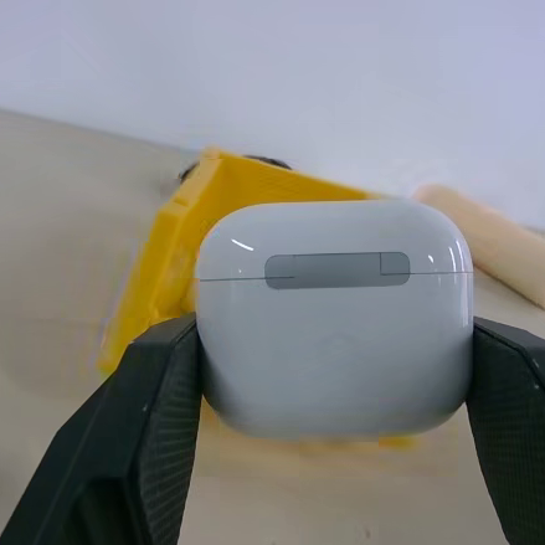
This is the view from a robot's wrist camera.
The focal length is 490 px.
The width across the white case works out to 5.0 centimetres.
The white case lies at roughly 8.7 centimetres from the camera.
